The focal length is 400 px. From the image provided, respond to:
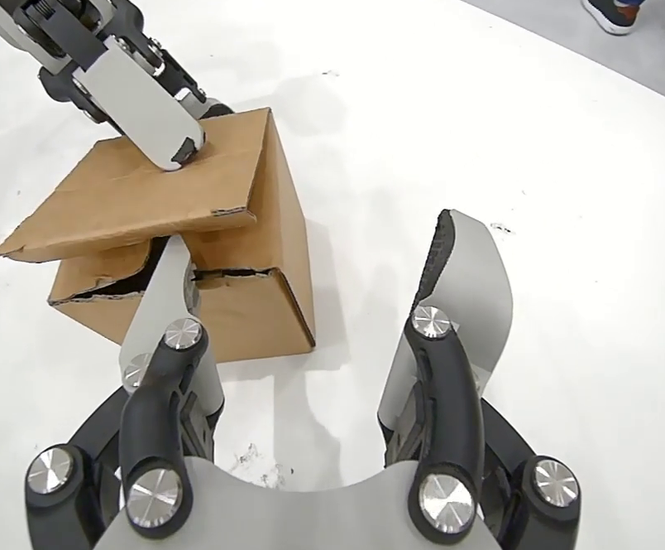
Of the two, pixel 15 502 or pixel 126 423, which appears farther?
pixel 15 502

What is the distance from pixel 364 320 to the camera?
20.1 cm

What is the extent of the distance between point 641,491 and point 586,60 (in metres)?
0.257

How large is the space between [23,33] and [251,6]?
0.269 metres

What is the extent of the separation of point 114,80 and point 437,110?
197 mm

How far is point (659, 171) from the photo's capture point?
21.3cm

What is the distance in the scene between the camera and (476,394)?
7.6cm

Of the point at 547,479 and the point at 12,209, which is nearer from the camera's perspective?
the point at 547,479

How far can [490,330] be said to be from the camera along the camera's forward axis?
0.273ft

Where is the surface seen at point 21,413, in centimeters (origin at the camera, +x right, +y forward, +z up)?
(-15.8, 20.4, -7.1)

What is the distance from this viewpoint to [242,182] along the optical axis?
0.420 feet

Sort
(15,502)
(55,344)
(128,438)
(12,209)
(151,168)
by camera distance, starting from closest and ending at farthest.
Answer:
(128,438) → (151,168) → (15,502) → (55,344) → (12,209)

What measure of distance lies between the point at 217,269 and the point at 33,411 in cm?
14.9

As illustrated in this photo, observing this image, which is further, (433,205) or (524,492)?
(433,205)

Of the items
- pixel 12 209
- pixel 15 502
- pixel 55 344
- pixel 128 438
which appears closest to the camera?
pixel 128 438

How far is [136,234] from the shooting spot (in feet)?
0.419

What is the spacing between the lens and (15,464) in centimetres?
19.2

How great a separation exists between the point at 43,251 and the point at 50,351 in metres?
0.113

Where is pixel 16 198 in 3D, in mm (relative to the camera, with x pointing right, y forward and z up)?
(-233, 279, 54)

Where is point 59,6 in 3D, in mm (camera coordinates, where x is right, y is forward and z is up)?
(-99, 129, 96)

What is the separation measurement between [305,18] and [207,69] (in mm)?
100

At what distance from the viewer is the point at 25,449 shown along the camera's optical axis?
0.195m

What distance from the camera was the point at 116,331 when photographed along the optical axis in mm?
162
